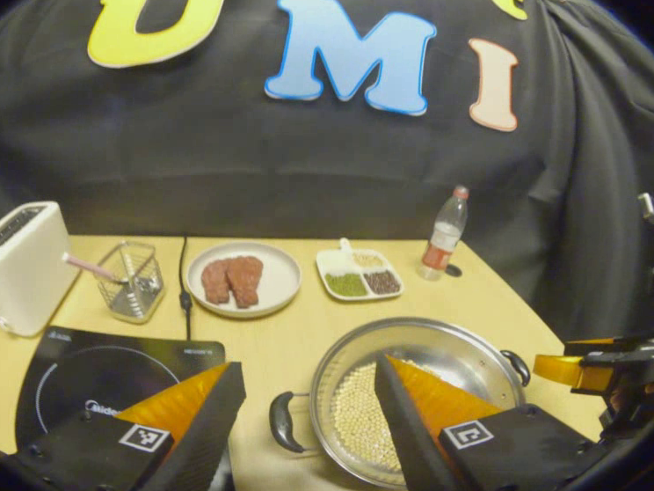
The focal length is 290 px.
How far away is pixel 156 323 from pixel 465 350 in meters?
0.477

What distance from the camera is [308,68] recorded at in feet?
1.523

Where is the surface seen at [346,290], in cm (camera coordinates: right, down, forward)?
(3.8, 9.6, 51.7)

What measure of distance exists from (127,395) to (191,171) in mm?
495

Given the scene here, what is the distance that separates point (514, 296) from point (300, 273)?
525 mm

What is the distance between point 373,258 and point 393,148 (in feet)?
0.955

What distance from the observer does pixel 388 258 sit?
2.179 ft

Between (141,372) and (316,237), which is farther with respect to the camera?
(316,237)

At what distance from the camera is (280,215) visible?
64.0cm

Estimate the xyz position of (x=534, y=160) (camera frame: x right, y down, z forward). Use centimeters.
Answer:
(68.5, -30.7, 69.2)

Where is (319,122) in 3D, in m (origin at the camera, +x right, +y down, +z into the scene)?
(-0.011, -0.291, 0.538)

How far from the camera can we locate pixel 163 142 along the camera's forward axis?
0.474m

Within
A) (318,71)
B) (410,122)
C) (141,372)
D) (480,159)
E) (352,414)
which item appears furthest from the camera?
(480,159)

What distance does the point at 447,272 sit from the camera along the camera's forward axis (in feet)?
2.092

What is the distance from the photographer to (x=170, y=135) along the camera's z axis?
47.1 cm

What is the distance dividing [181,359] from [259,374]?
0.369ft

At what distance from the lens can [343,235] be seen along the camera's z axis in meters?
0.707

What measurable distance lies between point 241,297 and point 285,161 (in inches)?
13.10

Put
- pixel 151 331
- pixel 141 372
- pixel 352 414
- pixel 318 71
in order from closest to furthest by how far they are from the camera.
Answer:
1. pixel 141 372
2. pixel 352 414
3. pixel 151 331
4. pixel 318 71

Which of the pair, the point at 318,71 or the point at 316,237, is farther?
the point at 316,237

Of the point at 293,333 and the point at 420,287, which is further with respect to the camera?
the point at 420,287

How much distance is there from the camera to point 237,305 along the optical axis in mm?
443

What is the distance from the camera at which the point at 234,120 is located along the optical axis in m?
0.491
